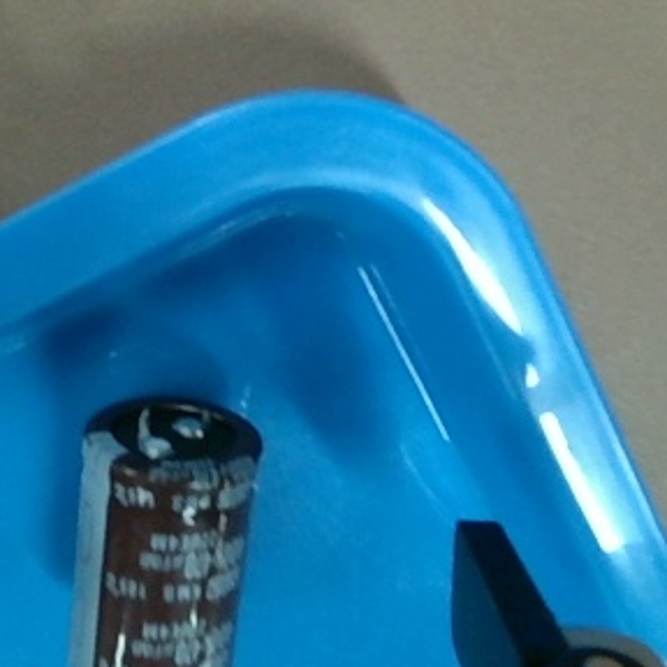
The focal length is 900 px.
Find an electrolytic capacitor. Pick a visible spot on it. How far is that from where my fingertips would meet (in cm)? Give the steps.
Where the fingertips would meet: pixel (189, 569), depth ≈ 16.4 cm
Electrolytic capacitor: pixel (172, 559), depth ≈ 14.1 cm
Forward = object depth - fingertip depth = 14.1 - 16.4 = -2.3 cm
Right of the fingertips ≈ -0.1 cm
Down from the fingertips ≈ -1.0 cm
Straight-line distance = √(forward² + right² + down²) = √((-2.3)² + (-0.1)² + (-1.0)²) = 2.5 cm
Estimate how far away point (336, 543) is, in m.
0.176
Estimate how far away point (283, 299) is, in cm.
16.3
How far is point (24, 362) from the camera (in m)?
0.162
